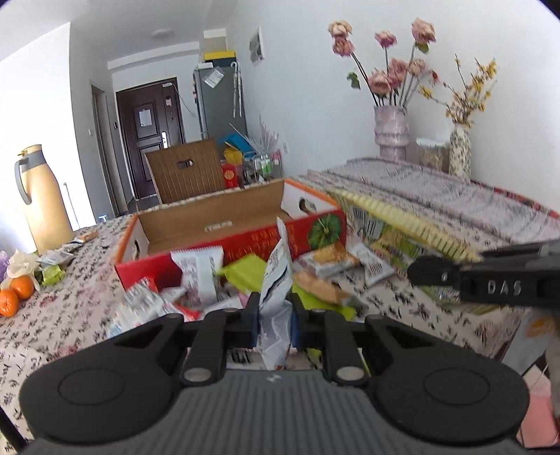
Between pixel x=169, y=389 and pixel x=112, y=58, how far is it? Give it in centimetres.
Straight line: 504.2 centimetres.
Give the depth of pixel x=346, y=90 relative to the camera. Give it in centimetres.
115.4 centimetres.
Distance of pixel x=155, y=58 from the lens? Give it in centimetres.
Its depth is about 349.5 centimetres.
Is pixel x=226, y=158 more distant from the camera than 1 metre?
Yep
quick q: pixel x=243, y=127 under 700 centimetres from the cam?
Yep
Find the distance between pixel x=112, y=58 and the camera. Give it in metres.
The depth is 3.025 metres.
